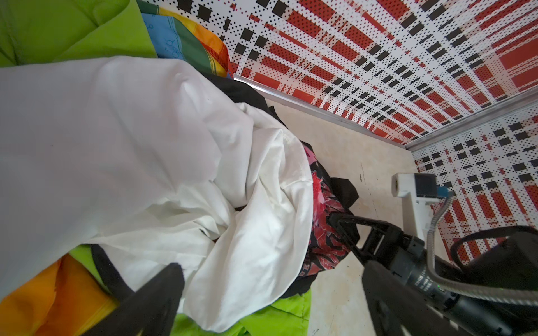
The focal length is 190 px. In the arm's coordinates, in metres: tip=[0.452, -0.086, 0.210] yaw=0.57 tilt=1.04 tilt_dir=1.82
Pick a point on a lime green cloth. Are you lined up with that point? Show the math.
Lime green cloth: at (51, 30)
Going straight down, the gripper lands at: (217, 275)
Error right in the image: about -0.188 m
Error up in the image: about 0.196 m
Image right, in the arm's axes = (cos(yaw), sin(yaw)) = (cos(0.57), sin(0.57)) = (0.842, 0.540)
Image up, in the arm's axes = (-sin(yaw), cos(yaw)) = (-0.540, 0.842)
Move = error right * image right + error up * image up = -0.188 * (0.842, 0.540) + 0.196 * (-0.540, 0.842) = (-0.264, 0.064) m
New position = tip + move = (0.452, -0.086) + (-0.264, 0.064) = (0.188, -0.022) m
Distance to move = sqrt((-0.264)^2 + 0.064^2) = 0.272 m
Lined up (within 0.02 m)? 0.272 >= 0.02, so no
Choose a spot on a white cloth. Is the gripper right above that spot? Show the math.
White cloth: at (135, 156)
Going straight down, the gripper lands at: (217, 275)
Error right in the image: about -0.085 m
Error up in the image: about 0.079 m
Image right, in the arm's axes = (cos(yaw), sin(yaw)) = (cos(0.57), sin(0.57)) = (0.842, 0.540)
Image up, in the arm's axes = (-sin(yaw), cos(yaw)) = (-0.540, 0.842)
Move = error right * image right + error up * image up = -0.085 * (0.842, 0.540) + 0.079 * (-0.540, 0.842) = (-0.114, 0.021) m
New position = tip + move = (0.452, -0.086) + (-0.114, 0.021) = (0.338, -0.065) m
Distance to move = sqrt((-0.114)^2 + 0.021^2) = 0.116 m
Lined up (within 0.02 m)? 0.116 >= 0.02, so no
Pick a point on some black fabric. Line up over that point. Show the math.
Black fabric: at (113, 280)
Going straight down, the gripper lands at: (217, 275)
Error right in the image: about -0.082 m
Error up in the image: about -0.003 m
Image right, in the arm's axes = (cos(yaw), sin(yaw)) = (cos(0.57), sin(0.57)) = (0.842, 0.540)
Image up, in the arm's axes = (-sin(yaw), cos(yaw)) = (-0.540, 0.842)
Move = error right * image right + error up * image up = -0.082 * (0.842, 0.540) + (-0.003) * (-0.540, 0.842) = (-0.067, -0.047) m
New position = tip + move = (0.452, -0.086) + (-0.067, -0.047) = (0.385, -0.133) m
Distance to move = sqrt((-0.067)^2 + (-0.047)^2) = 0.082 m
Lined up to begin with (within 0.02 m)? 0.082 >= 0.02, so no
